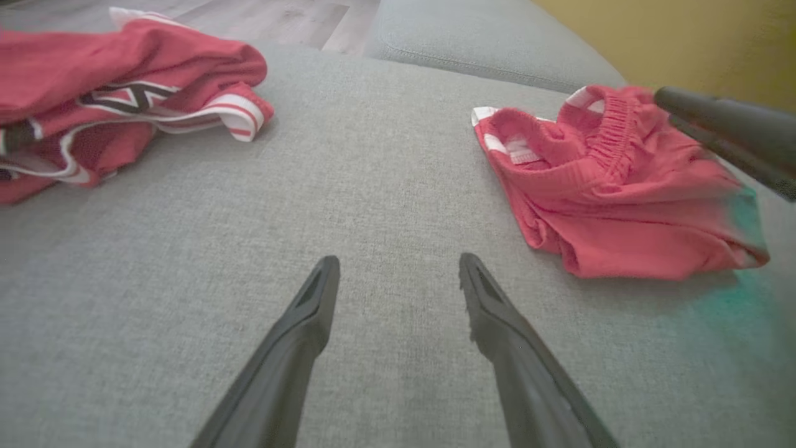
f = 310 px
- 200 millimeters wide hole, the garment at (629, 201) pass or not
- yep
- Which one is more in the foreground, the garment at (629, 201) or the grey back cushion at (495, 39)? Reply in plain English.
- Closer: the garment
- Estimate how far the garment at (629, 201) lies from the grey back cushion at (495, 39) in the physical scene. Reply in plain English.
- My estimate is 552 millimeters.
